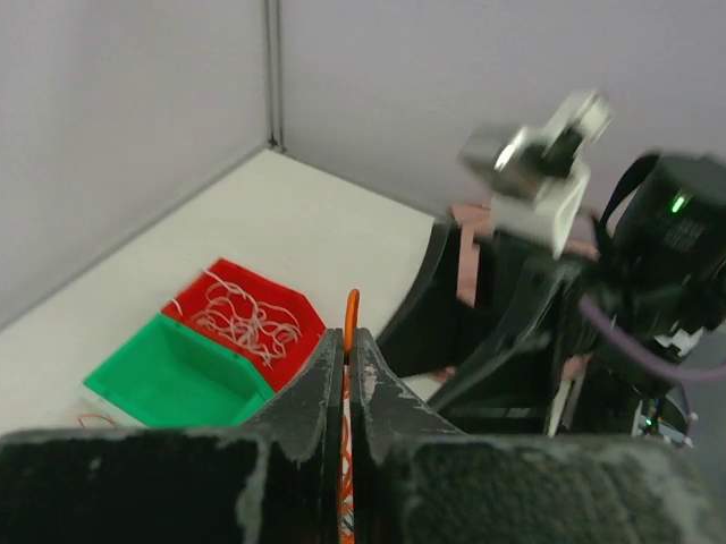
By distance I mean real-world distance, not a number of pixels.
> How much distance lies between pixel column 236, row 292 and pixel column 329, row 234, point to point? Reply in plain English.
My estimate is 9.5 inches.
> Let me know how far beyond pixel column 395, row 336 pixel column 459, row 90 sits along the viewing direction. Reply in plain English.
Just about 20.8 inches.
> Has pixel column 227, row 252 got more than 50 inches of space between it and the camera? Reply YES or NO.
NO
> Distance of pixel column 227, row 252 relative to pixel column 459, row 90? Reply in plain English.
About 18.8 inches, straight-line.
